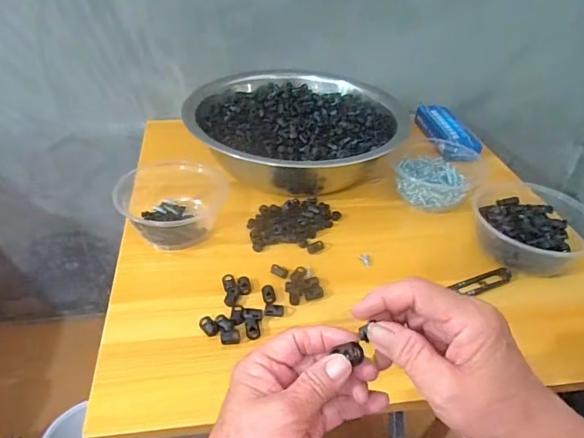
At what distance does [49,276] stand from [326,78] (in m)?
0.757

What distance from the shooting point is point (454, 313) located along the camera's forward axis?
9.78 inches

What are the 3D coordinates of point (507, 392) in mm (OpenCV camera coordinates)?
(108, 87, 231)

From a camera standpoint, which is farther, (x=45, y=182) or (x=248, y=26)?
(x=45, y=182)

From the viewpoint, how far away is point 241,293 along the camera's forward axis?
495 millimetres

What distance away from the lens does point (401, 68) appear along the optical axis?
848mm

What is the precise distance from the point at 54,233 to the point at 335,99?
2.106 feet

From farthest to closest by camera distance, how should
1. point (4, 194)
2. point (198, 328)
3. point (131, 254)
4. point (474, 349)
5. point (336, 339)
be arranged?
point (4, 194) > point (131, 254) > point (198, 328) > point (336, 339) > point (474, 349)

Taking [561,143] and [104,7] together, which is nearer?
[104,7]

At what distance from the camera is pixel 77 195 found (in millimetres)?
905

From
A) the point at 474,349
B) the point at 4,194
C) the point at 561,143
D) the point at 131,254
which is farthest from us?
the point at 561,143

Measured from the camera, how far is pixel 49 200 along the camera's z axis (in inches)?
35.56

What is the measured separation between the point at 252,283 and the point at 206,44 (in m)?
0.456

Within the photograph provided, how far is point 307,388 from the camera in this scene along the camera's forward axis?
26.3 centimetres

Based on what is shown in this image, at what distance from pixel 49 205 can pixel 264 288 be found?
24.60 inches

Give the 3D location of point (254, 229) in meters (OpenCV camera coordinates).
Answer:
(-0.048, 0.013, 0.583)

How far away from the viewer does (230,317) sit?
0.466 metres

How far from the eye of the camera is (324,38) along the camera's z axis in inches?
31.22

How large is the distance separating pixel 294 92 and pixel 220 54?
0.143 metres

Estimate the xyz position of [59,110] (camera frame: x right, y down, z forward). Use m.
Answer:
(-0.420, -0.195, 0.809)

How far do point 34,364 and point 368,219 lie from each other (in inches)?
32.75

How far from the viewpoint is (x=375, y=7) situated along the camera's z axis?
78.5 cm
